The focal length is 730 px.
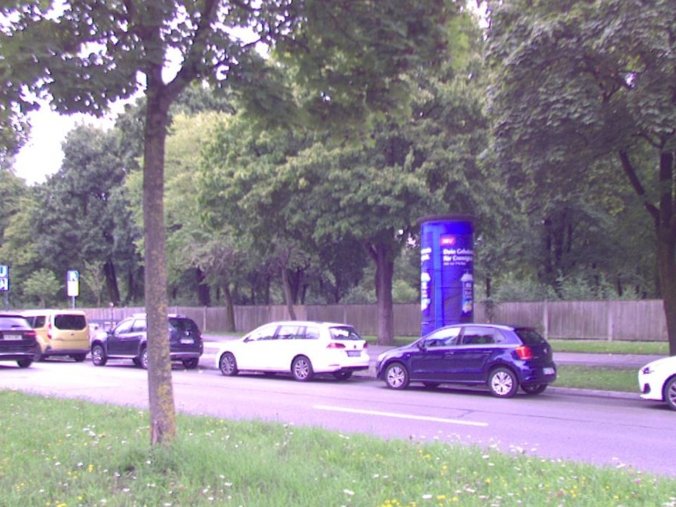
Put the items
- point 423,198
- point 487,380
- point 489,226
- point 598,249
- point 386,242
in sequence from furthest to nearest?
point 598,249 > point 489,226 > point 386,242 > point 423,198 > point 487,380

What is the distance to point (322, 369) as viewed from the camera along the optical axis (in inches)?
683

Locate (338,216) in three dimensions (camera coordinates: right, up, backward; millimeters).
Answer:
(14, 1129, -23370)

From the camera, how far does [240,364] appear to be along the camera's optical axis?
18993 mm

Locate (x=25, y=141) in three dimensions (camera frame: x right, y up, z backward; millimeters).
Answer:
(-5574, 1939, -13078)

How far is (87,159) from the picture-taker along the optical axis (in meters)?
63.7

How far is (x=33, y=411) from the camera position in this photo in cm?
958

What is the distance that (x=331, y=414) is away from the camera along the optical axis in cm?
1105

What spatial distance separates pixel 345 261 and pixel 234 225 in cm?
792

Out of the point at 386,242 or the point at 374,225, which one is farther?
the point at 386,242

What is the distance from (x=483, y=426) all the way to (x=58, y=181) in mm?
61279

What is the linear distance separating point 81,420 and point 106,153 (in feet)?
194

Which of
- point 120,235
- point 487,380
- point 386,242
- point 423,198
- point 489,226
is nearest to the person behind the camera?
point 487,380

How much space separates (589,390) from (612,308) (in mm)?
20018

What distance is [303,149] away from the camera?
2482 cm

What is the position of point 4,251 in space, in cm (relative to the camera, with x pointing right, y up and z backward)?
(-3310, 15, -7214)

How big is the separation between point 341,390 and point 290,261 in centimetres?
2468

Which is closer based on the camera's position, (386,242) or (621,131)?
(621,131)

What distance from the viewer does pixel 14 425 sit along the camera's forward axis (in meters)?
8.44

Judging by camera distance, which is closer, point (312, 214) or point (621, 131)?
point (621, 131)

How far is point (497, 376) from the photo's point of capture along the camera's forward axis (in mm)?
14267

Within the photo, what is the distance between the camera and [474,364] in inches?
575

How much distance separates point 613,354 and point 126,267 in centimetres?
4873
